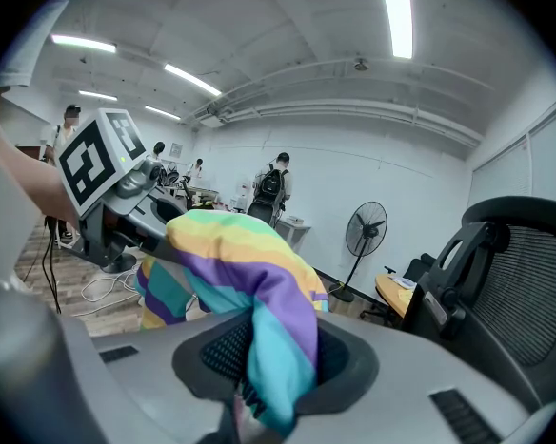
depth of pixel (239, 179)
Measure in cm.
369.1 cm
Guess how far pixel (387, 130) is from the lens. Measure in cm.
181.7 cm
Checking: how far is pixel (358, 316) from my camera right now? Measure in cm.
147.3 cm
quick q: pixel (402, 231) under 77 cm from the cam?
No
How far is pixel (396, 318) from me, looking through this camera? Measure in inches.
47.3 in
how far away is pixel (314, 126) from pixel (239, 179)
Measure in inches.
86.6 in
